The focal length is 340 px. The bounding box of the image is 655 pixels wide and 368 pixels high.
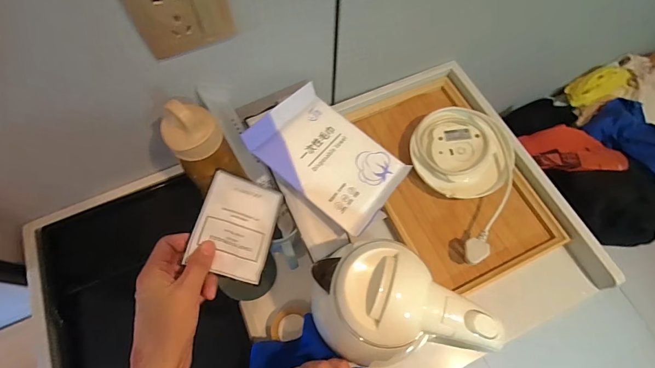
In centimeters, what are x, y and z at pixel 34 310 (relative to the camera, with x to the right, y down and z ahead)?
(-37.7, 16.3, 44.1)

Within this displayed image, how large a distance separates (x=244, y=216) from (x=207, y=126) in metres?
0.110

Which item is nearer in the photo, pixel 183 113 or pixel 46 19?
pixel 183 113

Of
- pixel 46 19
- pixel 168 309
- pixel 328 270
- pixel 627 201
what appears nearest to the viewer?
pixel 168 309

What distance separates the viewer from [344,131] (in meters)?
0.478

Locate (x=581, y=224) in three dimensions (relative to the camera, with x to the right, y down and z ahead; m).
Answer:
(0.359, 0.057, 0.483)

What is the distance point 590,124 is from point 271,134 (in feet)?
3.107

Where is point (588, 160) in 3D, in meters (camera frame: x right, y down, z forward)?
(0.603, -0.054, 0.791)

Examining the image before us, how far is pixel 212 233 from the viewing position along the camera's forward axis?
0.325m

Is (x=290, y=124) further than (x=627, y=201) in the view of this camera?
No

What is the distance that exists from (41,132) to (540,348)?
2021 millimetres

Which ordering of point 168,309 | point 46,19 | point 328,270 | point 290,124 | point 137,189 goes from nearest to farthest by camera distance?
point 168,309 → point 328,270 → point 290,124 → point 137,189 → point 46,19

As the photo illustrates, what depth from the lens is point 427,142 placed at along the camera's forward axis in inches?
21.46

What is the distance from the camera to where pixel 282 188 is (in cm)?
44.4

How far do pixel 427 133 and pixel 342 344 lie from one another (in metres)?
0.343

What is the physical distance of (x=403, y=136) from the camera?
1.934 feet

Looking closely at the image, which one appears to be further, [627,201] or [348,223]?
[627,201]

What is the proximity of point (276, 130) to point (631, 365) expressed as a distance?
178.3 centimetres

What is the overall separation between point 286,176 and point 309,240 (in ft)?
0.290

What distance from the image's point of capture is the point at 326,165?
0.448m

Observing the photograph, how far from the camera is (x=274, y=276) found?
19.42 inches

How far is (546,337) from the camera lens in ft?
5.307

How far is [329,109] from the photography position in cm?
48.6
